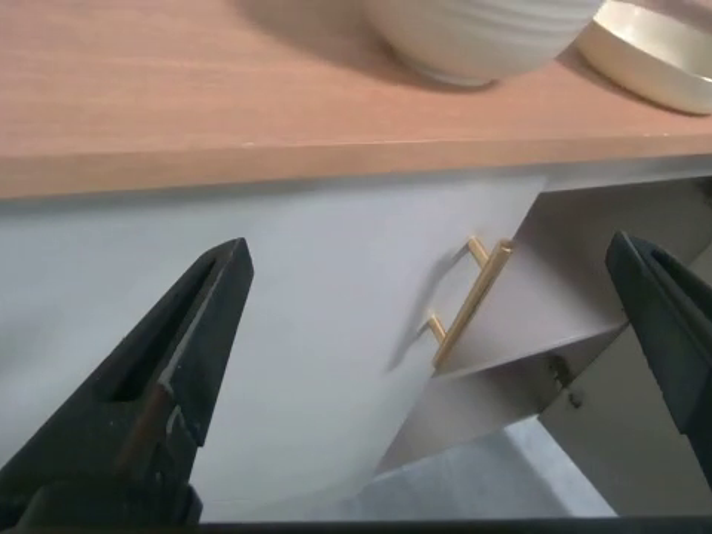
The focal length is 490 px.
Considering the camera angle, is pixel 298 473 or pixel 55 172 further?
pixel 298 473

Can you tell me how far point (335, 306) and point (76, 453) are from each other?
10.57 inches

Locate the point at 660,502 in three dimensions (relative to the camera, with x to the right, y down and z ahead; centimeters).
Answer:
(46.9, 36.3, 69.3)

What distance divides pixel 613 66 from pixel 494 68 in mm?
146

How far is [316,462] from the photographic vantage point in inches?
21.97

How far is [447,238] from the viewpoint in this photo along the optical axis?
331 mm

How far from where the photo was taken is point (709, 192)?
0.55 m

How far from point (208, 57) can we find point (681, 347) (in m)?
0.23

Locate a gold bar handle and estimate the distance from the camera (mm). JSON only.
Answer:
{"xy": [469, 306], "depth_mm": 361}

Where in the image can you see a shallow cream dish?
[671, 55]

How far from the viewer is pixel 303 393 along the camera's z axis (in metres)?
0.42

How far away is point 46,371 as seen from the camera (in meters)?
0.28

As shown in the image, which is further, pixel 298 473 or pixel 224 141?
pixel 298 473

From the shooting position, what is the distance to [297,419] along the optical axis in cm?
45.1

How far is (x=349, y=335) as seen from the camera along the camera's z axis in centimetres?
37.9

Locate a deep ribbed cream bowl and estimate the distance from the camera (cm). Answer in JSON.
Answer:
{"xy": [475, 36], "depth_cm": 21.8}

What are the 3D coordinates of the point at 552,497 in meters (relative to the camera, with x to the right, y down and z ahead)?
(0.381, 0.449, 0.896)

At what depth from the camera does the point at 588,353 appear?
75.7cm

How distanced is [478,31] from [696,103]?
208 millimetres
